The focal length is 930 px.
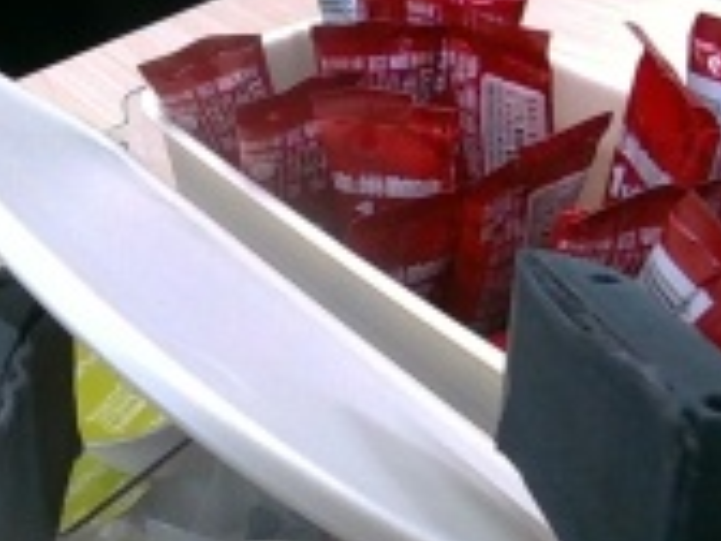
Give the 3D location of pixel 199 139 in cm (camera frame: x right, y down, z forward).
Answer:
(-3.5, -2.8, 20.0)

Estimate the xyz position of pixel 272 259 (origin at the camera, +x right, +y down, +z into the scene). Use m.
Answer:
(-0.018, -0.002, 0.185)

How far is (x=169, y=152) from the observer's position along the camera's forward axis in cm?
20.3

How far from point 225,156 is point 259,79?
0.02 m

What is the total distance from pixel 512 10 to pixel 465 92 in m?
0.02

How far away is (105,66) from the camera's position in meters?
0.52

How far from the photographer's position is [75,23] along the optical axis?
1.01m

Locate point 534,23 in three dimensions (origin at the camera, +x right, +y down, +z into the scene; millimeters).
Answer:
(93, -136, 536)

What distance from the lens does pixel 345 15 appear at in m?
0.22

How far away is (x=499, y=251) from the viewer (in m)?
0.17

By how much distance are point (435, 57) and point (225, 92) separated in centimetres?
4.4

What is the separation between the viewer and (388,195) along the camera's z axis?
0.609 ft

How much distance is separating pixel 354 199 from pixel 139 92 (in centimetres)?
6.3

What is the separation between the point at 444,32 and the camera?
0.624ft

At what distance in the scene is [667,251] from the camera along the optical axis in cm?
15.2

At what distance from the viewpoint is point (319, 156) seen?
187mm
